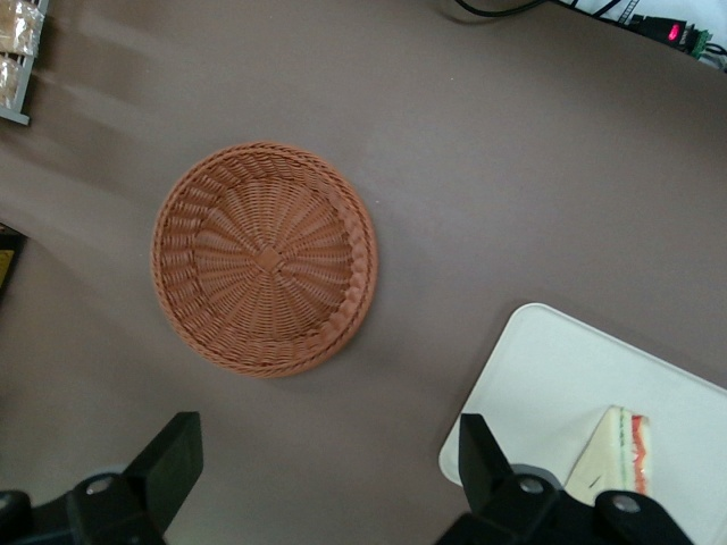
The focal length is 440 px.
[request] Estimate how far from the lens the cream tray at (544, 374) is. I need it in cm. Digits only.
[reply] 57.2
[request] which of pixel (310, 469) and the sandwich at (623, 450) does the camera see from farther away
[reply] pixel (310, 469)
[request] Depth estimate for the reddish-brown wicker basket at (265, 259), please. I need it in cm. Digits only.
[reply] 58.7
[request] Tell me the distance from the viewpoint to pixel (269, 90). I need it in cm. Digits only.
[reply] 58.8
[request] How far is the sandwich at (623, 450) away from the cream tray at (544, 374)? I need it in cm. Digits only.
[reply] 12.1
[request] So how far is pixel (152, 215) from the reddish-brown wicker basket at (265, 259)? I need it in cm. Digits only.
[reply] 18.0
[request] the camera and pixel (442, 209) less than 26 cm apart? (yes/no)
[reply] no
